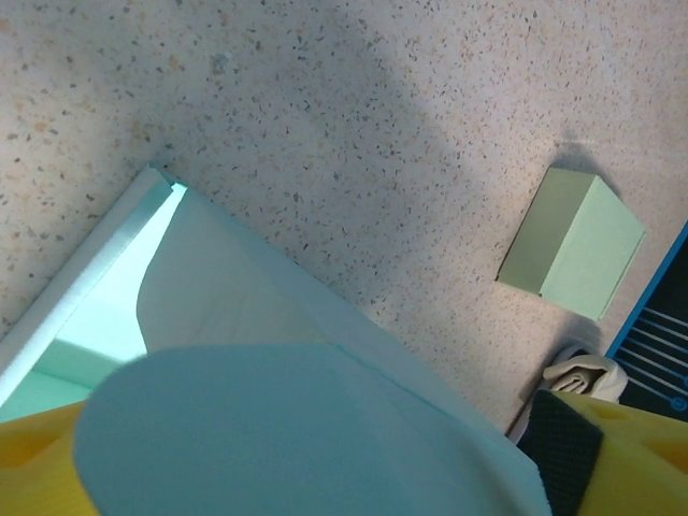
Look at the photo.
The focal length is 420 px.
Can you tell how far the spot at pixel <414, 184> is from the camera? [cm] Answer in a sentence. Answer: It's roughly 26.6 cm from the lens.
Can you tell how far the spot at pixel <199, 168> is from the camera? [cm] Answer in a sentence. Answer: It's roughly 18.7 cm from the lens.
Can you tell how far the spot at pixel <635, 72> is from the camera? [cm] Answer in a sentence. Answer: It's roughly 37.6 cm from the lens.
